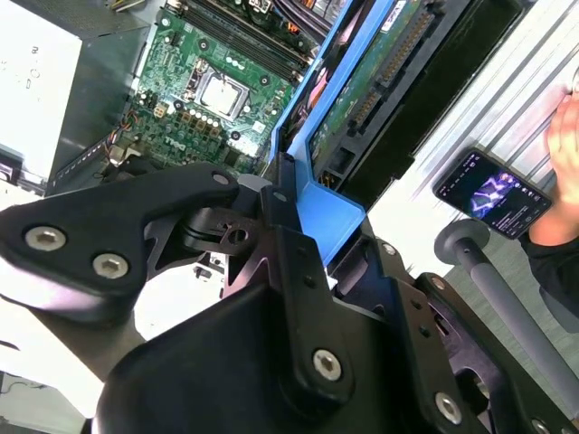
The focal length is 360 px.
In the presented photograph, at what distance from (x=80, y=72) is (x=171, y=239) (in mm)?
245

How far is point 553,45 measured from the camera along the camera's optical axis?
0.40 meters

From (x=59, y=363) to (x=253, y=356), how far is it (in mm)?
36

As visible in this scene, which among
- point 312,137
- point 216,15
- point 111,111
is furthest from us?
point 111,111

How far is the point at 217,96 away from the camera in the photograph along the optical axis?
15.94 inches

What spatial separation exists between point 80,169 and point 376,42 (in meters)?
0.35

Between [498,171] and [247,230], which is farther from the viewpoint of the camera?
[498,171]

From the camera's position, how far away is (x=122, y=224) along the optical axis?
3.03 inches

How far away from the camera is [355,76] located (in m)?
0.14

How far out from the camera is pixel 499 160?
0.47 meters

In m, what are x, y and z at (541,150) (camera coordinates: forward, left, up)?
(0.463, -0.330, 0.084)

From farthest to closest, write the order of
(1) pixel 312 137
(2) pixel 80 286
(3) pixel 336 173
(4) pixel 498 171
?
(4) pixel 498 171 → (1) pixel 312 137 → (3) pixel 336 173 → (2) pixel 80 286

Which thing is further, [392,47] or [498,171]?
[498,171]

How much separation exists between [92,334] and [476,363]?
0.312 ft

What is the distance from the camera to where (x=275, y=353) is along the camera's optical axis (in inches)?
2.70

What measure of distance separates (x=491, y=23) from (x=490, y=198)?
43.8cm

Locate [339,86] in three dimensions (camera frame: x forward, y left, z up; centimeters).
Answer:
(15.2, -2.2, 5.5)

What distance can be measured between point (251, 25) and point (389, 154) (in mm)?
291

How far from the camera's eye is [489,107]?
0.44 meters

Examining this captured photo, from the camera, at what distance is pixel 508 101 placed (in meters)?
0.43

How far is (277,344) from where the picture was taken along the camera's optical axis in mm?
70

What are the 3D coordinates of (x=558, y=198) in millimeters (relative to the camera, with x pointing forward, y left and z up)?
(497, -378, 23)

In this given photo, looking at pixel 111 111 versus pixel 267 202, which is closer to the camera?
pixel 267 202
